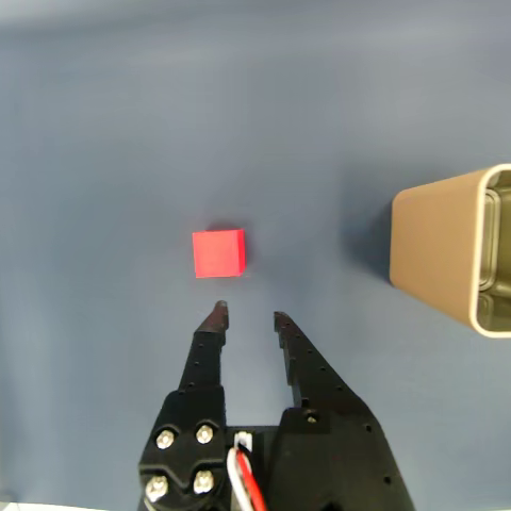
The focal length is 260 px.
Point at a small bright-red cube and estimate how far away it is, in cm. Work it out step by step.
Pixel: (217, 249)
Edges: (218, 231), (220, 276)
Size in pixels = sqrt((220 - 218)^2 + (276 - 231)^2) = 45 px
Real size: about 2.8 cm
Distance from the camera = focal length * real size / size in pixels = 260 * 2.8 / 45 = 16.2 cm
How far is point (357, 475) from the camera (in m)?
0.066
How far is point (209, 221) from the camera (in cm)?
18.7
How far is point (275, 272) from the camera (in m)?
0.187
